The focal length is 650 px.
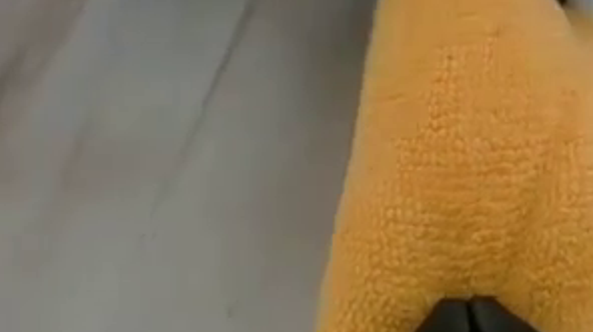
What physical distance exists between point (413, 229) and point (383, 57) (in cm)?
3.7

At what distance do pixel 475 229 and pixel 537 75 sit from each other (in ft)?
0.11

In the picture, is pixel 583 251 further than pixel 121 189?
No

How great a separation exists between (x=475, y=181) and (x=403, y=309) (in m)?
0.03

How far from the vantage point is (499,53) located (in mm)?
115

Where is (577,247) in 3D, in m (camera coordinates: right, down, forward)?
(0.047, 0.013, 0.102)

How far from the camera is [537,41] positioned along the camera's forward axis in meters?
0.12

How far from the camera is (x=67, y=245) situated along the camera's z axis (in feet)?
0.54

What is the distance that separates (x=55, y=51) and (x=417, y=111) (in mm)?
121

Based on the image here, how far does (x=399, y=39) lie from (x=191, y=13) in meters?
0.09

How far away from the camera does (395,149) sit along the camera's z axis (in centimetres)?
11.2

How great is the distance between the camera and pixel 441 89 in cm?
11.4

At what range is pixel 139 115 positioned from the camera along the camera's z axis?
0.18 meters

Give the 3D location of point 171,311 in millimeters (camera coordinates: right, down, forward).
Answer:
(-28, 33, 152)

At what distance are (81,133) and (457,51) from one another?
0.10 meters

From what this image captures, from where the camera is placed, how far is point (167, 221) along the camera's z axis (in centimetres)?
16.3

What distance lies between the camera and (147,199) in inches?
6.55

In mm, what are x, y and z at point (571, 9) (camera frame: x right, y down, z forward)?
(60, -35, 138)

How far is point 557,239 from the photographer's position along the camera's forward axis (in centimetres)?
10.3
